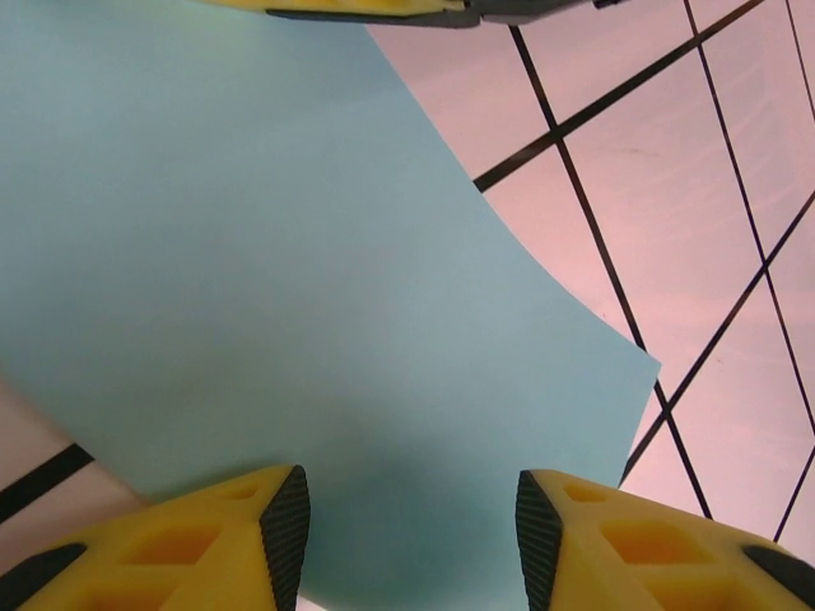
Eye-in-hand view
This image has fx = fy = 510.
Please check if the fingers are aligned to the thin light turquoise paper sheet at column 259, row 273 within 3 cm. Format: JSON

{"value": false}

